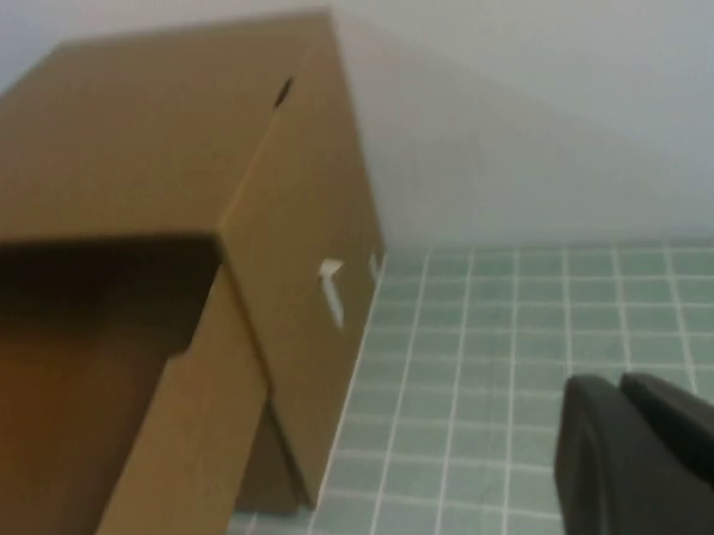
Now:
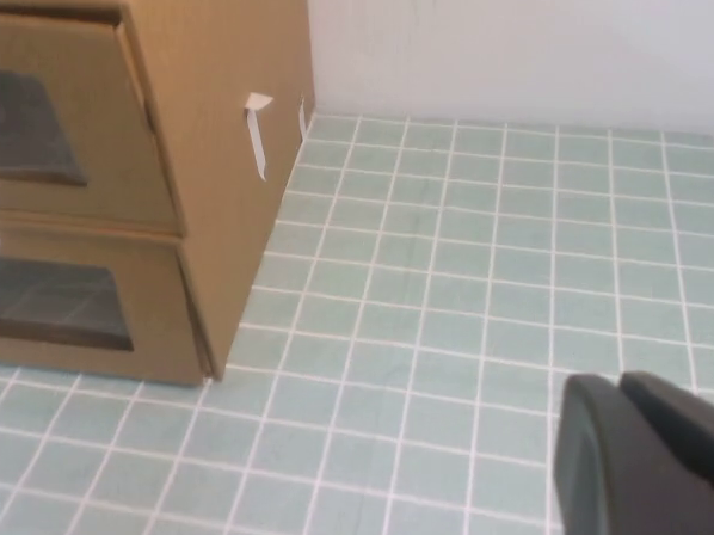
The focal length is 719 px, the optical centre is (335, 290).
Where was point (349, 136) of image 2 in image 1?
[419, 273]
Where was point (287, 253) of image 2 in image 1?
[373, 385]
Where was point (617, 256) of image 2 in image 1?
[692, 363]
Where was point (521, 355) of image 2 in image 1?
hidden
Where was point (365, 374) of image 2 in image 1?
[461, 495]
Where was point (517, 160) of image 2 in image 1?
[580, 279]
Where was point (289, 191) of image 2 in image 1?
[369, 329]
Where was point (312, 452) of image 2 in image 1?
out of view
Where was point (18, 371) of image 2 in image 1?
hidden
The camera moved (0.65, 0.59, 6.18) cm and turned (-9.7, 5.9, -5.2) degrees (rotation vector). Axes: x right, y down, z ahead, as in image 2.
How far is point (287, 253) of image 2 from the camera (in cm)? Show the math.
Match in image 1: (373, 385)
Lens distortion: small
With the camera's turn undone = (373, 385) rotated by (9.7, -5.9, 5.2) degrees = (296, 262)
Parallax in x = 296 - 287 = 9 px, too small to triangulate
Estimated depth ≈ 61.9 cm
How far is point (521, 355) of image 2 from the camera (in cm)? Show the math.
Match in image 1: hidden, so can't triangulate
Estimated depth ≈ 53.2 cm
